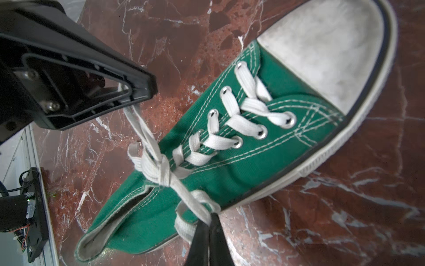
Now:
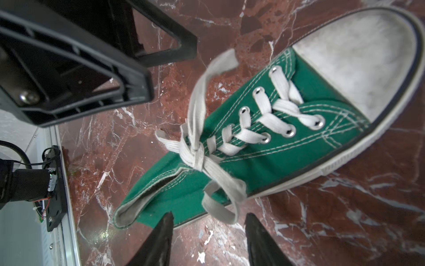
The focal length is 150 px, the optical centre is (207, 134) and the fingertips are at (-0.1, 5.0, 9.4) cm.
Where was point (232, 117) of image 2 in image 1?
[201, 122]
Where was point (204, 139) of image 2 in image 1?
[171, 150]
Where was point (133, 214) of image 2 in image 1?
[102, 242]
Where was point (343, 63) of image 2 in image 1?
[309, 52]
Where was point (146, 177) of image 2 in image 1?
[114, 198]
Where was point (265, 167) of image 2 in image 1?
[240, 175]
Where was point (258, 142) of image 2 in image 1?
[229, 148]
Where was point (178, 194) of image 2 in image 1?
[153, 212]
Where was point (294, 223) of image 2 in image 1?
[278, 231]
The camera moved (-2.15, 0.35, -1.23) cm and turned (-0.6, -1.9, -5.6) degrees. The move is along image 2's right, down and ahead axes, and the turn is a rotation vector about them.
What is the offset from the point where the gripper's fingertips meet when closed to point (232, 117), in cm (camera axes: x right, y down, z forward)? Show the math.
Match in image 1: (201, 122)
Lens distortion: small
Without the rotation = (201, 122) rotated by (0.6, 1.9, 5.6) degrees = (207, 120)
Parallax in x = 207 - 232 = -25 px
Pixels from centre = 207 - 207 = 0 px
Depth = (focal length * move right - pixels from centre * move ahead) / parallax = (150 * (-2.15) - 0 * (-1.23)) / (-25) = (-322.5 - 0) / (-25) = -322.5 / (-25) = 12.9 cm
Right of the camera: about 2.1 cm
Down from the camera: about -1.3 cm
Offset = (right, down, depth) - fingertips = (2.1, -1.3, 12.9) - (-0.1, 5.0, 9.4) = (2.2, -6.3, 3.5) cm
If I closed now, would that point be between the fingertips? no
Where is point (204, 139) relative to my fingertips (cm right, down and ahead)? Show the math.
Match in image 1: (171, 150)
Lens distortion: small
Without the rotation = (171, 150) rotated by (0.6, 1.9, 5.6) degrees = (175, 145)
Parallax in x = 175 - 204 = -29 px
Pixels from centre = 175 - 207 = -32 px
Depth = (focal length * move right - pixels from centre * move ahead) / parallax = (150 * (-2.15) - (-32) * (-1.23)) / (-29) = (-322.5 - 39.36) / (-29) = -361.86 / (-29) = 12.5 cm
Right of the camera = (x - centre x) * depth / focal length = (204 - 207) * 12.5 / 150 = -0.2 cm
Down from the camera = (y - centre y) * depth / focal length = (139 - 134) * 12.5 / 150 = 0.4 cm
Offset = (right, down, depth) - fingertips = (-0.2, 0.4, 12.5) - (-0.1, 5.0, 9.4) = (-0.1, -4.6, 3.1) cm
If I closed now, would that point be between the fingertips? no
